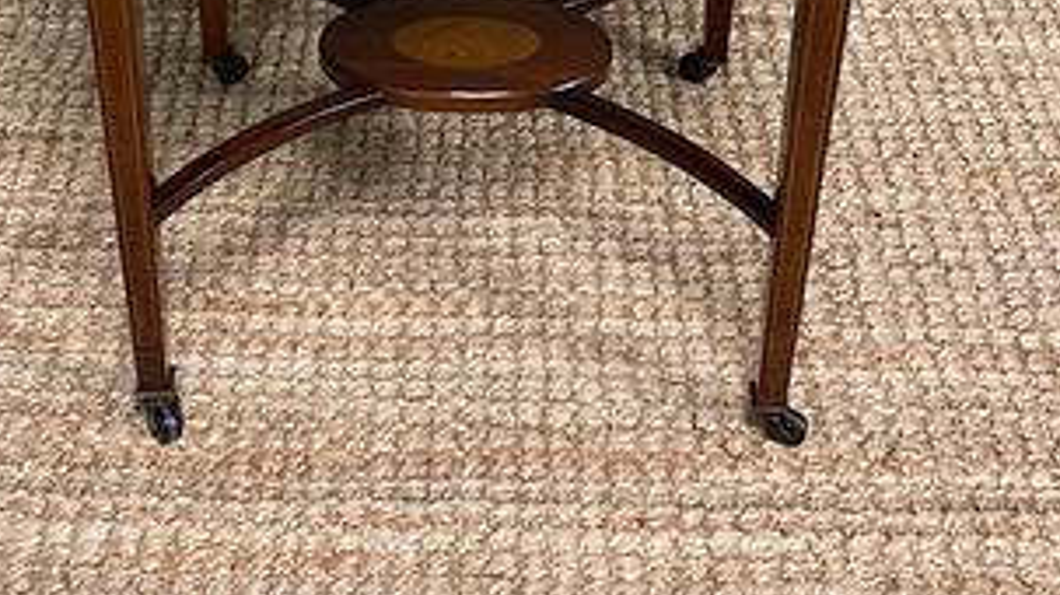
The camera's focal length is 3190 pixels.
Between the oval undertier shelf at [463, 50] and the oval inlay medallion at [467, 40], what's the distance (meters)?
Approx. 0.02 meters
If you stretched a string from the spot at [106, 446] straight to the tapered table leg at [120, 71], how long would it be (meters)?
Approx. 0.30 meters
Say the depth of the tapered table leg at [120, 71]. (Unit: meters)
Approx. 2.07 meters
Find the depth of the oval undertier shelf. (Unit: meters)
Approx. 2.26 meters
Work out how far the oval inlay medallion at [467, 40] is from the camera's viewpoint. (Unit: meters)
Approx. 2.28 meters
